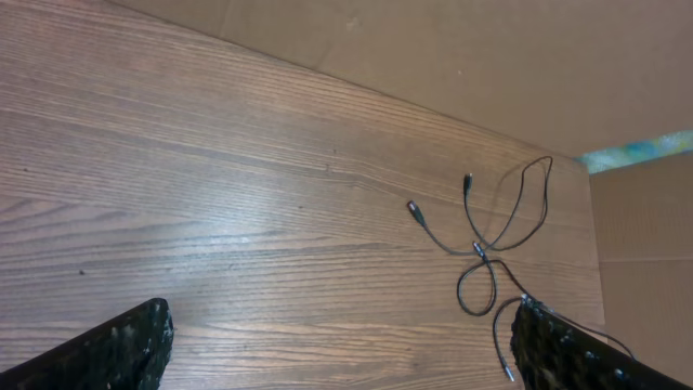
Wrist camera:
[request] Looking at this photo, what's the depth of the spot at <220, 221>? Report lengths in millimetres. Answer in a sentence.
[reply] Seen from the camera, the spot at <220, 221> lies at a depth of 446 mm.
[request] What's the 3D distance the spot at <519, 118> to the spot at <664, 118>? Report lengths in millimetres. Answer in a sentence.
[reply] The 3D distance between the spot at <519, 118> and the spot at <664, 118> comes to 254 mm.
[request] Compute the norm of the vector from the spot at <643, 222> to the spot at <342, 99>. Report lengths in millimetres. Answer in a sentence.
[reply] The segment joining the spot at <643, 222> and the spot at <342, 99> has a length of 716 mm.
